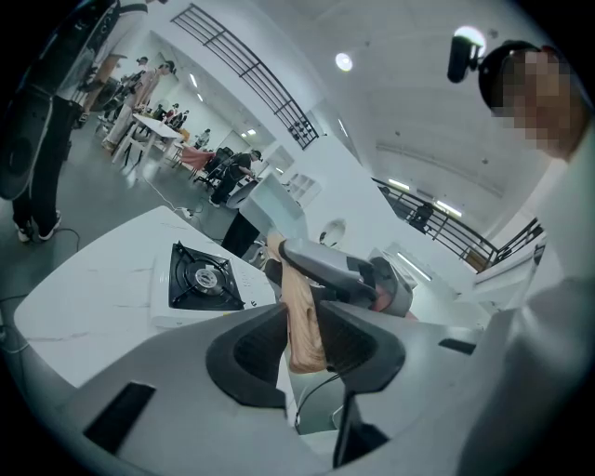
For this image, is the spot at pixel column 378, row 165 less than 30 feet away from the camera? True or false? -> True.
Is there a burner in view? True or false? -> True.
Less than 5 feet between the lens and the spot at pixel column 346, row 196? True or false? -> False.
